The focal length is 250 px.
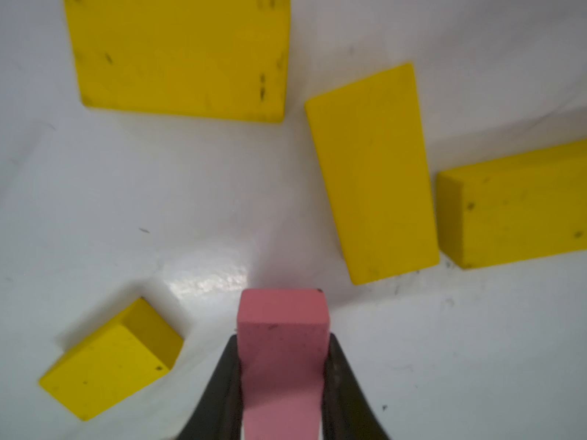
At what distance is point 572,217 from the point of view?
0.268 ft

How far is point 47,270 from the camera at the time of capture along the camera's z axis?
10.4 cm

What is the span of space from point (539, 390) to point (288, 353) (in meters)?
0.14

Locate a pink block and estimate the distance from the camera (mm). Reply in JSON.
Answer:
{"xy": [281, 365], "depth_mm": 78}

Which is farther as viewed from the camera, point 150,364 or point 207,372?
point 207,372

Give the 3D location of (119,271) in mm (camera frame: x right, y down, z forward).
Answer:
(-77, 21, 105)

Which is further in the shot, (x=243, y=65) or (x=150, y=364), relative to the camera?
(x=150, y=364)

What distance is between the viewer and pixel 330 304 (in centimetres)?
11.2

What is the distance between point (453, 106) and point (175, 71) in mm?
88

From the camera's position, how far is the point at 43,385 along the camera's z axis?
0.352ft

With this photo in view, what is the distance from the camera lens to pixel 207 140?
0.283 feet

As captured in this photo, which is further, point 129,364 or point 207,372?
point 207,372

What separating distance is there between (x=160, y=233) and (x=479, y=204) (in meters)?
0.12

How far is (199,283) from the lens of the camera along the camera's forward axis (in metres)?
0.11

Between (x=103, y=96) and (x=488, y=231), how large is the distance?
4.96 inches

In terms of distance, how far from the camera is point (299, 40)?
0.252 ft

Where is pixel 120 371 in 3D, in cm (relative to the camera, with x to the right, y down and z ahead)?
(-7.6, 6.1, 10.5)

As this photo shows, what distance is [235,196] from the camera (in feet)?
0.31

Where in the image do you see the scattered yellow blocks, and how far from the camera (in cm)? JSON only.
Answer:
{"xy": [374, 175], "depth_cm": 7.7}
